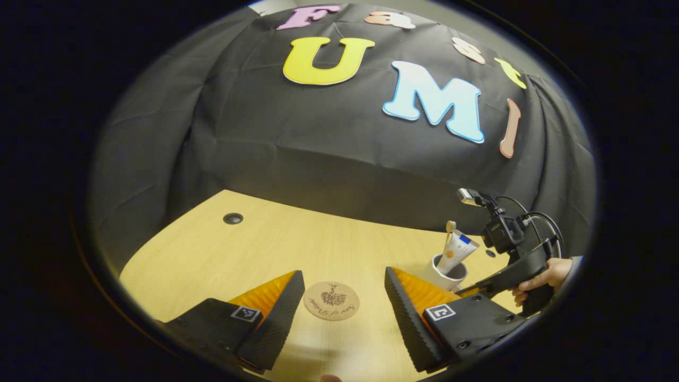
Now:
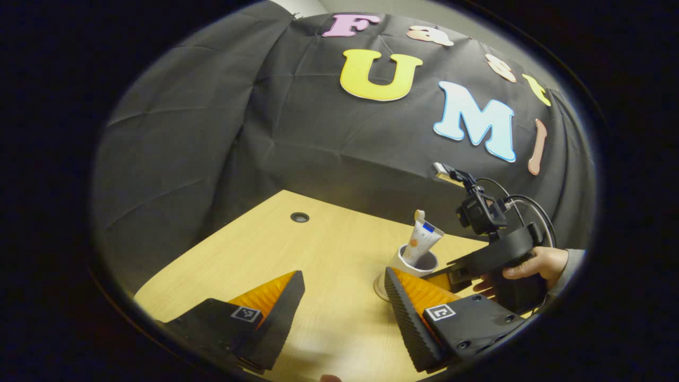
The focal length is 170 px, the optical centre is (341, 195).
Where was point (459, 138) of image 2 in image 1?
[414, 118]
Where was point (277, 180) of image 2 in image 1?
[219, 179]
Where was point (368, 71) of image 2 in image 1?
[313, 57]
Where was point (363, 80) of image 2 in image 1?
[307, 66]
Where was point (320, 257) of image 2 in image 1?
[245, 263]
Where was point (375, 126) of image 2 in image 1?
[315, 111]
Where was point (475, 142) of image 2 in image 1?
[434, 121]
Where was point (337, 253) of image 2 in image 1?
[265, 258]
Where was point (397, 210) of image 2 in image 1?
[346, 204]
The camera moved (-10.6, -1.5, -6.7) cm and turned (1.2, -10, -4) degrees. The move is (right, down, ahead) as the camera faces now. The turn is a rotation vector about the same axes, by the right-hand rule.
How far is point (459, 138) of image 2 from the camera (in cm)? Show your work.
Match in image 1: (414, 118)
Lens distortion: too large to triangulate
Estimated depth ≈ 52.3 cm
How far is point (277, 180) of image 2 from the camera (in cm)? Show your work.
Match in image 1: (219, 179)
Lens distortion: too large to triangulate
Estimated depth ≈ 73.7 cm
